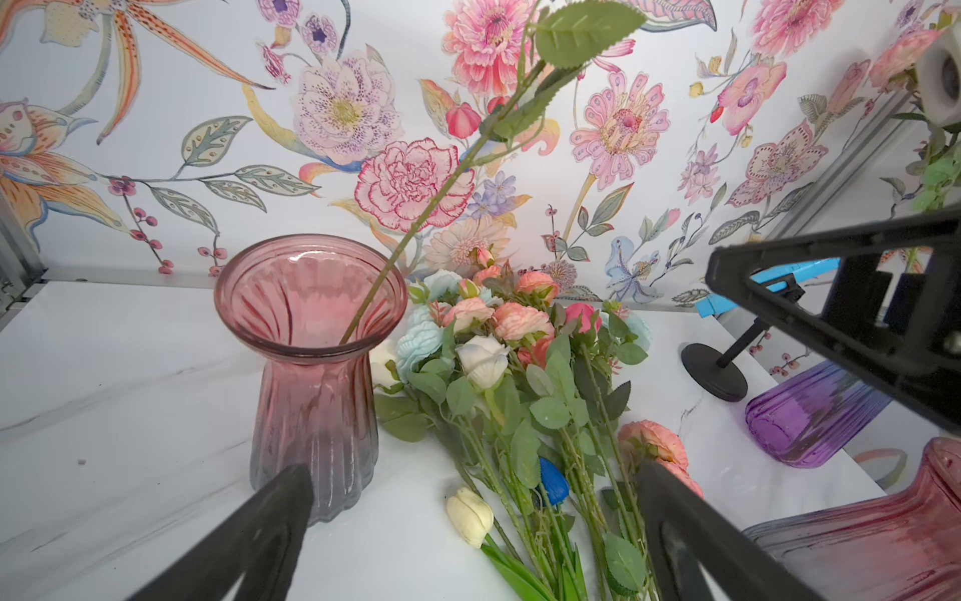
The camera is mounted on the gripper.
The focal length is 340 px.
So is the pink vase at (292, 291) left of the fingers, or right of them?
Hmm, left.
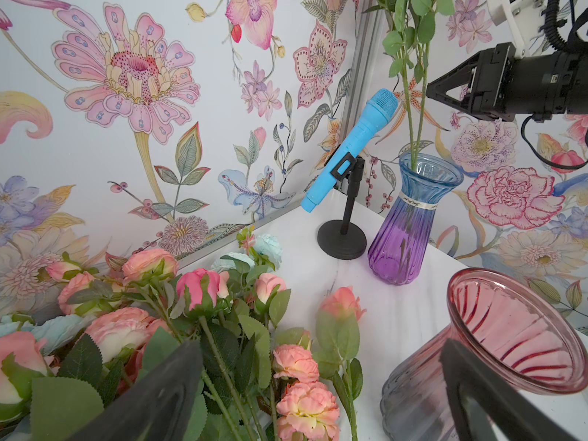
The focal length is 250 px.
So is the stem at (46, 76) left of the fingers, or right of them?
Hmm, left.
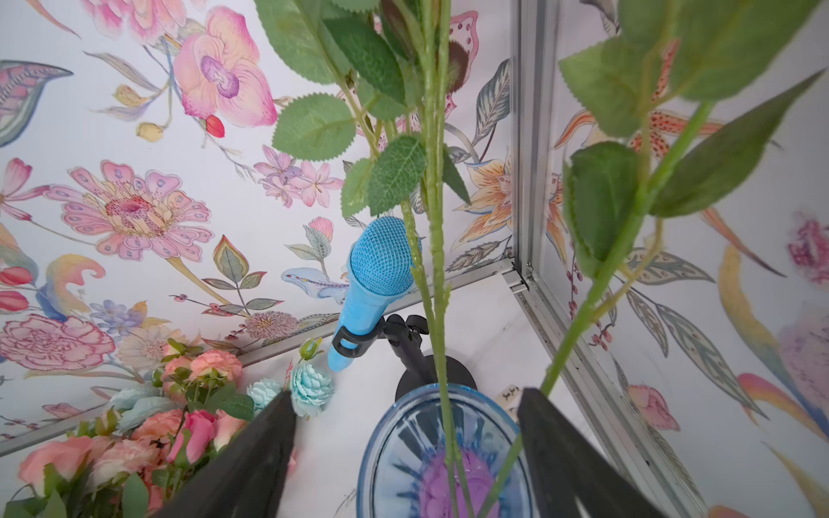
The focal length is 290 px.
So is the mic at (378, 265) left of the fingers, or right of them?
Hmm, left.
